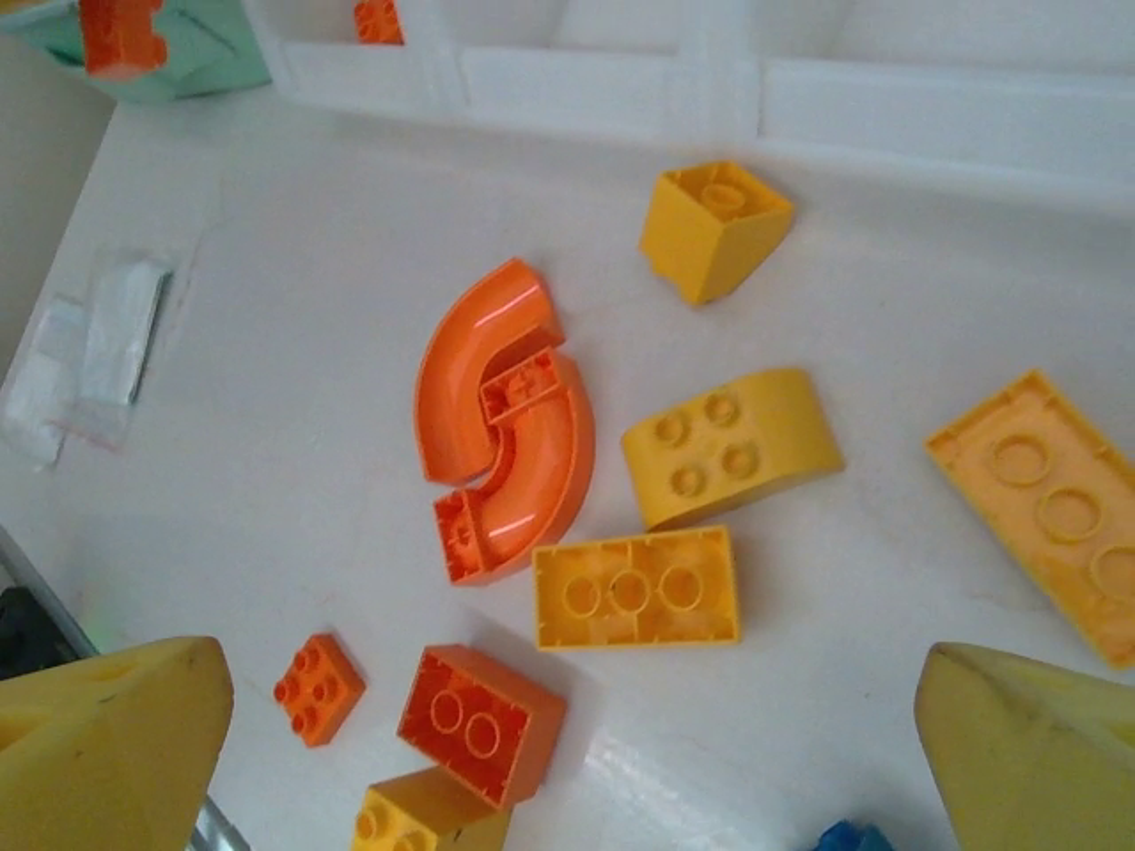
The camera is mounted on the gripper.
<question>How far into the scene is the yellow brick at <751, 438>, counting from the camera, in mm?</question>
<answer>Approximately 195 mm.</answer>
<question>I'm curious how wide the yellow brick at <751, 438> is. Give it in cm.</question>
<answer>Approximately 3.2 cm.</answer>
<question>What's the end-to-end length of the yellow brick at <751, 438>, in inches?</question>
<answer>Approximately 2.3 in.</answer>
